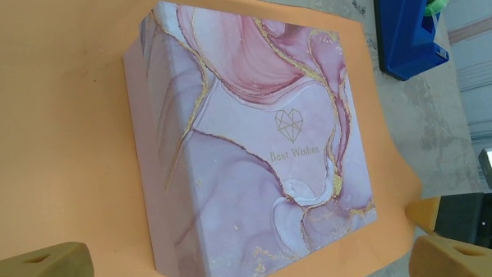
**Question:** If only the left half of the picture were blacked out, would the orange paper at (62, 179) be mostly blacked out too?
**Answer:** yes

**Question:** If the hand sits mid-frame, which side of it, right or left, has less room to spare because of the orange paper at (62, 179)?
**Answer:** left

